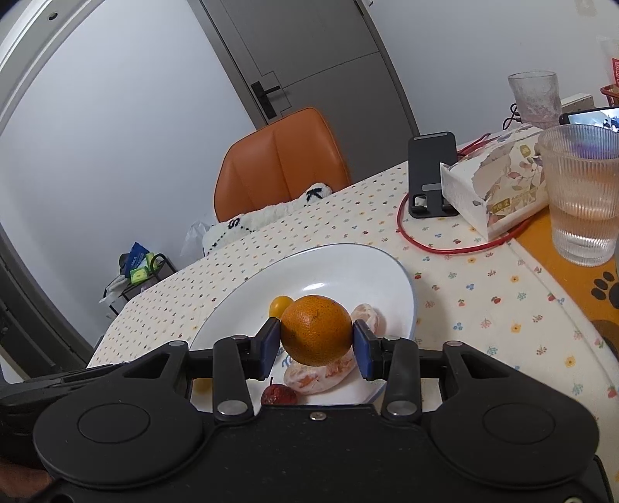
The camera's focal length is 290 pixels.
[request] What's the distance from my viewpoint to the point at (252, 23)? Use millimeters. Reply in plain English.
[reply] The distance between the lens and the point at (252, 23) is 1209 mm.
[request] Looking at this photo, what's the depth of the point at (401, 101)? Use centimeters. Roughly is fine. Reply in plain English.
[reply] The point at (401, 101) appears at a camera distance of 151 cm.
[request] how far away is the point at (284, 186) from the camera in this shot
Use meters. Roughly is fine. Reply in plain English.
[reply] Looking through the camera, the point at (284, 186) is about 0.84 m away.
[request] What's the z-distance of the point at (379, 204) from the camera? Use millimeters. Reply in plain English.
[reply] The point at (379, 204) lies at roughly 403 mm from the camera.
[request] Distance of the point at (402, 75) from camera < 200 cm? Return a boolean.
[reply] true
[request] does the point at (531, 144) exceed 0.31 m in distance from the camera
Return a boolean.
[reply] false
